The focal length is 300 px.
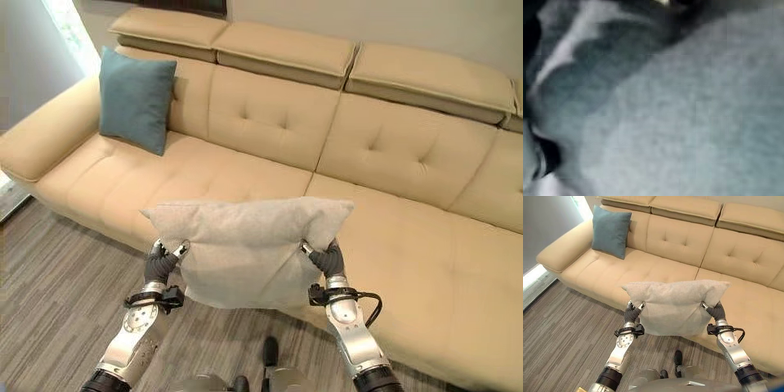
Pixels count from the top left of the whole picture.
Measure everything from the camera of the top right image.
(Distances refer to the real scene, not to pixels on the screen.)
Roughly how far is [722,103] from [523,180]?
0.063 m

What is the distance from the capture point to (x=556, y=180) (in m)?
0.107

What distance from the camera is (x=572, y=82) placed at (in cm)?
9.8

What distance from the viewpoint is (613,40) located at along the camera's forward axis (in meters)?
0.099

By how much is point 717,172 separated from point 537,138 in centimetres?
5.9

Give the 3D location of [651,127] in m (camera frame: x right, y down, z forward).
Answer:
(-0.001, 0.009, 0.094)

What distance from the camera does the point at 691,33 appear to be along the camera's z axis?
0.099m

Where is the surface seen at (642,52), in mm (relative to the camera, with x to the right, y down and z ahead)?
(-4, -14, 98)

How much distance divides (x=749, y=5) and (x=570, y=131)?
0.068 metres

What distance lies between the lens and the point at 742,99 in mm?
92

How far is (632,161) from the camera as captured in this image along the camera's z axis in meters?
0.093

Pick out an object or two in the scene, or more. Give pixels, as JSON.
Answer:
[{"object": "grey cushion", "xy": [715, 188]}]

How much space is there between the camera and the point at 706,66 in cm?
9.5

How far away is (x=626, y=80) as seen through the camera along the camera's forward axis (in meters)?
0.098

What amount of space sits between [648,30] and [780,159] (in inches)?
2.11
